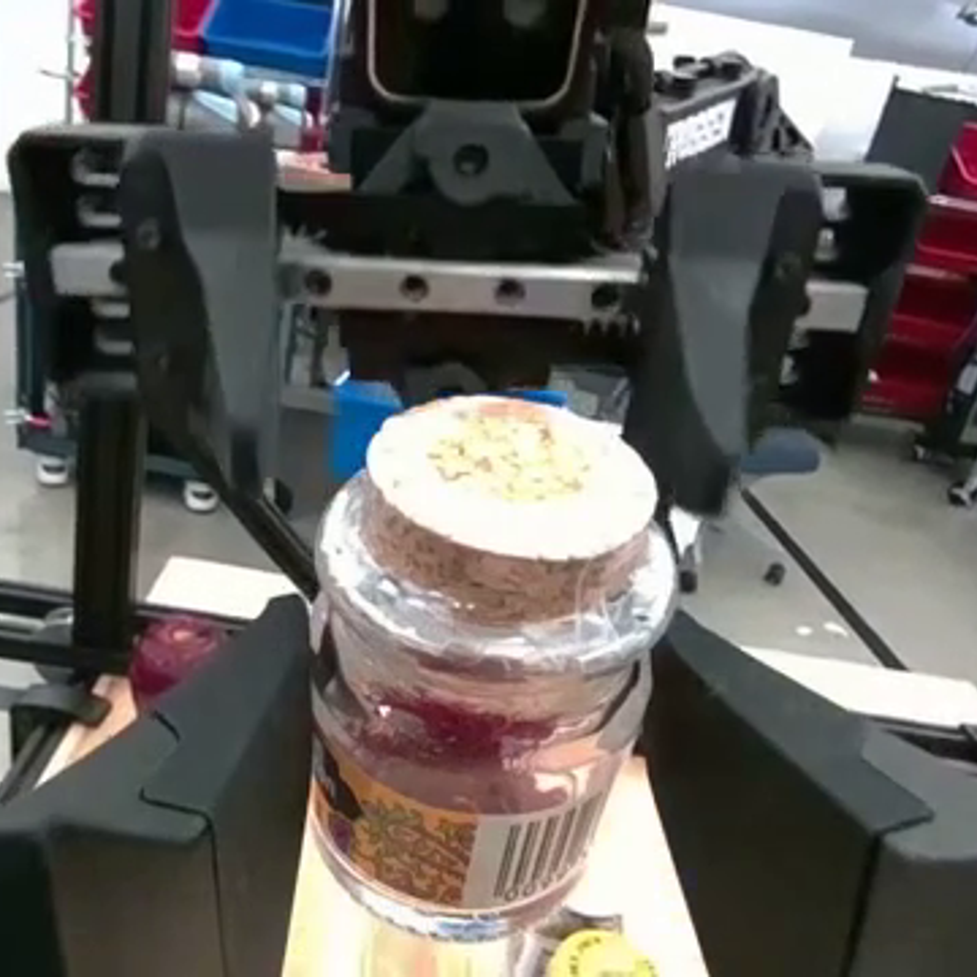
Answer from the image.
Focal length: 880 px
Straight-line check: does the jar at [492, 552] lie within 5 cm of the fingertips? Yes or no?
Answer:
Yes
is the cork too far away for the fingertips if they can only reach 5 cm? Yes or no?
Answer:
No
